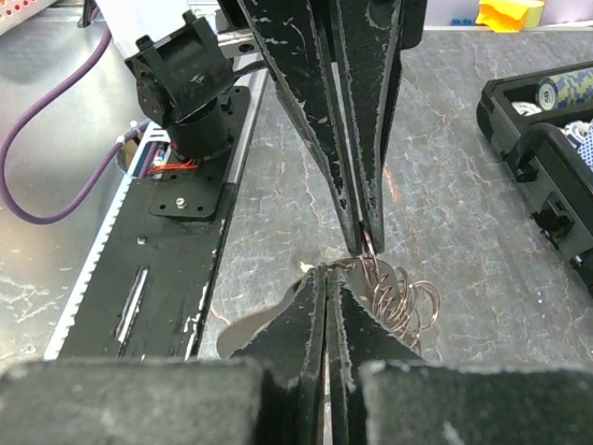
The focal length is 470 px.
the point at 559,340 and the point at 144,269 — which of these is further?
the point at 144,269

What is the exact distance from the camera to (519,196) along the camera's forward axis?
1.469 ft

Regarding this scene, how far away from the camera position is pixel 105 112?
59.5 centimetres

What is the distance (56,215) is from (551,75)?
1.652 feet

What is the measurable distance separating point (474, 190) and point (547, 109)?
111 millimetres

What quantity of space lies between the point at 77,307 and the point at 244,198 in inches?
7.30

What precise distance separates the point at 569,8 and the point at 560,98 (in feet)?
1.010

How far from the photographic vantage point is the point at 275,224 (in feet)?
1.526

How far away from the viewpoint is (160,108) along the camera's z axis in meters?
0.417

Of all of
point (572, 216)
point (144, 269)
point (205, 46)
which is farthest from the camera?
point (144, 269)

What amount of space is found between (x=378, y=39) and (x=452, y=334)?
31.1 centimetres

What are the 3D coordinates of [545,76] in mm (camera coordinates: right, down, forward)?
(254, -149, 455)

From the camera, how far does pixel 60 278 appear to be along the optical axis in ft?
1.497

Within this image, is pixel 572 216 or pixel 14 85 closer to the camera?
pixel 572 216

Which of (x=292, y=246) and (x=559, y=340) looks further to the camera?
(x=292, y=246)

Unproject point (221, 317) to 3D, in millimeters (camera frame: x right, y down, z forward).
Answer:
(-65, 84, 415)

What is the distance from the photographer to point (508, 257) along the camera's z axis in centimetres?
41.1

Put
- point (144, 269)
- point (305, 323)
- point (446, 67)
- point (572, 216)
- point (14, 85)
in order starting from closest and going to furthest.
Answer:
point (305, 323), point (572, 216), point (144, 269), point (446, 67), point (14, 85)

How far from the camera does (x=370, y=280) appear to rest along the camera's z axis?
15.7 cm

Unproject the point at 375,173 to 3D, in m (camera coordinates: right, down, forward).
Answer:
(0.025, -0.015, 0.145)

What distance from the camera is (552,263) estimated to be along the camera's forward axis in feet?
1.317

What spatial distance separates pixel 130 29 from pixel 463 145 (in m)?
0.342

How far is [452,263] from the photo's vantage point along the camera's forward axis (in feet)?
1.361
